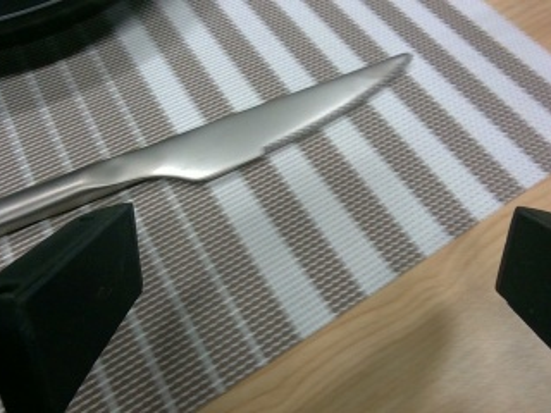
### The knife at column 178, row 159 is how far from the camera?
12.4 cm

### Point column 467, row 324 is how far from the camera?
10.6 cm

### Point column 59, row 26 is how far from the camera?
15.5 cm

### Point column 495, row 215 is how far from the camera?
12.0 cm

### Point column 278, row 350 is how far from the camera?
10.2 cm

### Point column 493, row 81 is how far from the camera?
14.5 cm

